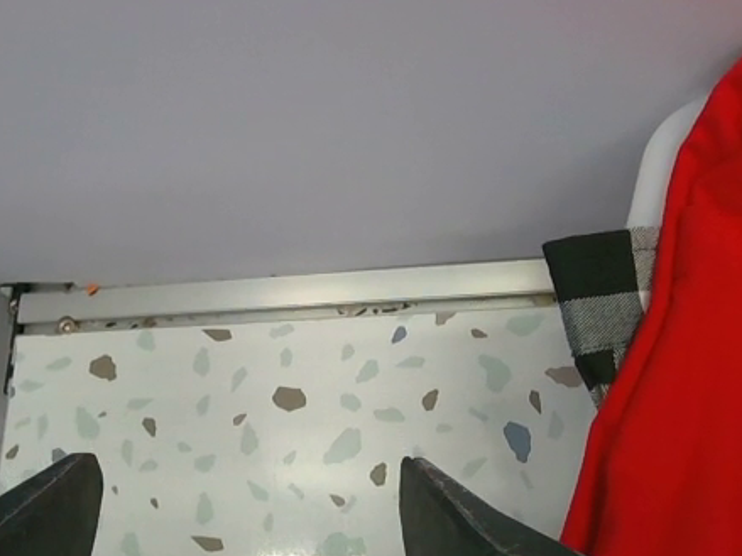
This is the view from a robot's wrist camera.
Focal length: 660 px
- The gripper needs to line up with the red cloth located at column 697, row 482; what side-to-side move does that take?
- right: 5.6 in
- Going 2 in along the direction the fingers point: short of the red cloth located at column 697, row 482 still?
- nope
